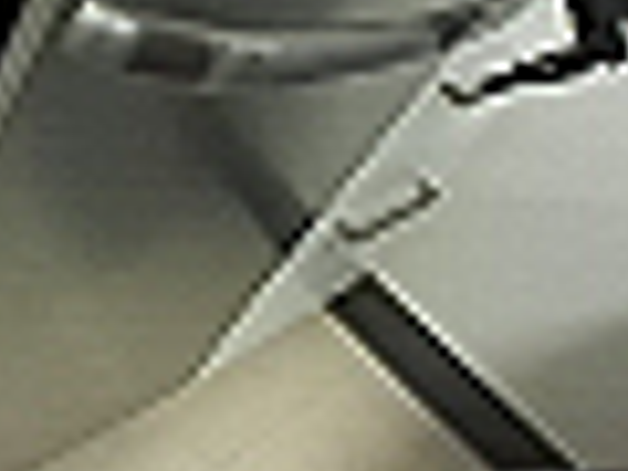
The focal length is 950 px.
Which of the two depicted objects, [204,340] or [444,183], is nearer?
[204,340]

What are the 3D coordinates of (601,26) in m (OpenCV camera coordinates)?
(0.200, -0.149, 0.706)

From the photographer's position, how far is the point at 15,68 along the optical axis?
412mm

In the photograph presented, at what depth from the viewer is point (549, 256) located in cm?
149.0

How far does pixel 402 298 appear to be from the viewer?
1.633 metres

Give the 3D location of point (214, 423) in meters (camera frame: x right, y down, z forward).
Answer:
(-0.147, 0.273, 1.390)

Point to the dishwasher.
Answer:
(141,235)

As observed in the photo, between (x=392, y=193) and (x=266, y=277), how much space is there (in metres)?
0.248

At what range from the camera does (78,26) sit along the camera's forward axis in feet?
1.343

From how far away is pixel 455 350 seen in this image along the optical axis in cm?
161.8

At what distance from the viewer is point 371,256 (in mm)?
1630

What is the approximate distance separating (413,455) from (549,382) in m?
0.239

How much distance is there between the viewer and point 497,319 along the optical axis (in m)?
1.565

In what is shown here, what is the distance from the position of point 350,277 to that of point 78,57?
121.3 cm

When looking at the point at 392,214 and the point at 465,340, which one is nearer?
the point at 392,214

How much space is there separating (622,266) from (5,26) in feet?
3.898

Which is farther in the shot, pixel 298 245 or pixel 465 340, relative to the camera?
pixel 465 340

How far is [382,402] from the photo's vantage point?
1.633 m
